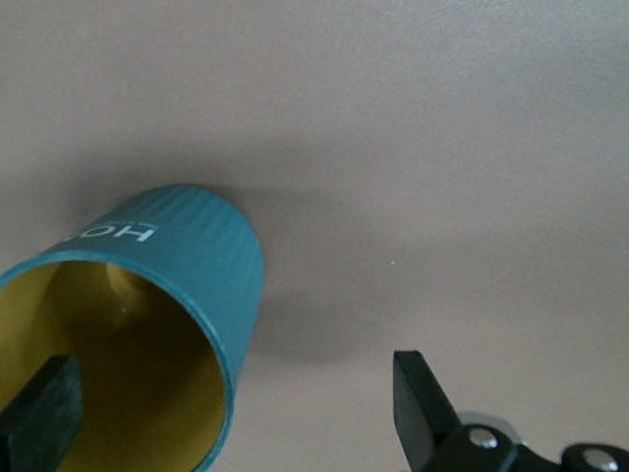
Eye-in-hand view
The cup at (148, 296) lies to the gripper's left.
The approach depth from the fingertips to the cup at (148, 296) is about 6.6 cm.
